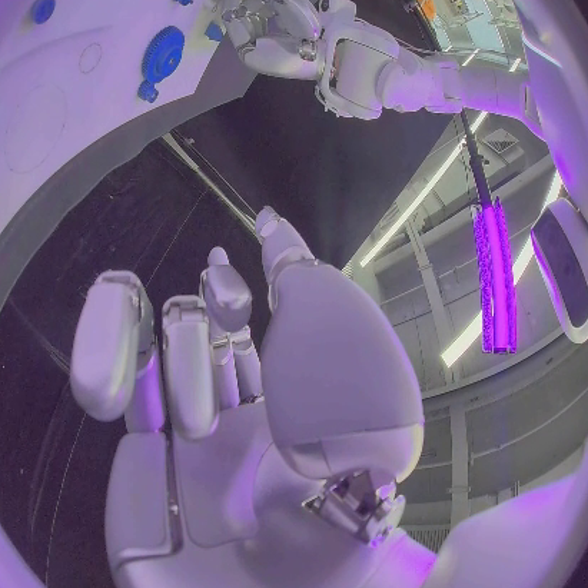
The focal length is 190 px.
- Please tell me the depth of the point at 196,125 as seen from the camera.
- The estimated depth of the point at 196,125 from the camera is 803 millimetres.
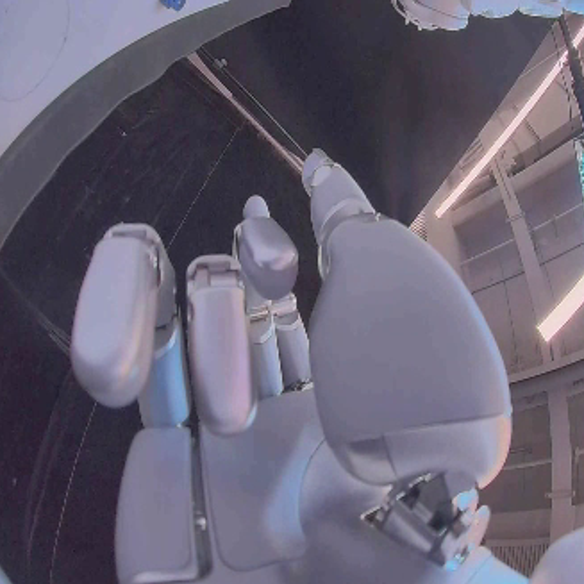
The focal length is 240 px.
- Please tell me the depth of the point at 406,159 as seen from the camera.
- The estimated depth of the point at 406,159 from the camera is 1160 millimetres.
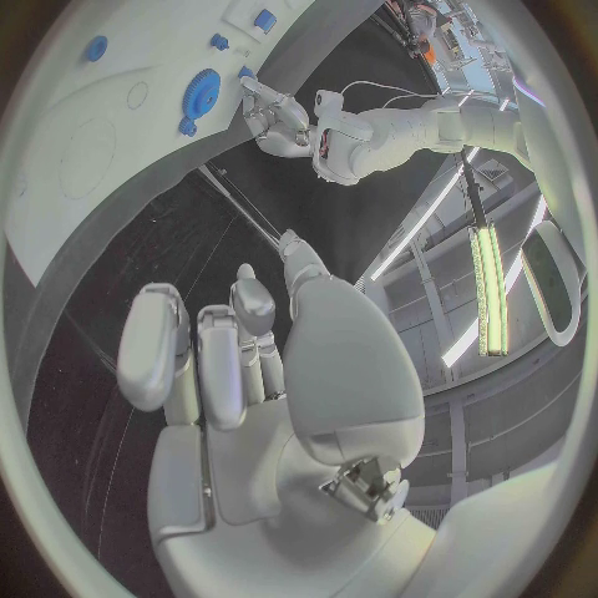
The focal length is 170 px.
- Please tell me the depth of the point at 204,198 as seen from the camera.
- The estimated depth of the point at 204,198 from the camera is 742 millimetres.
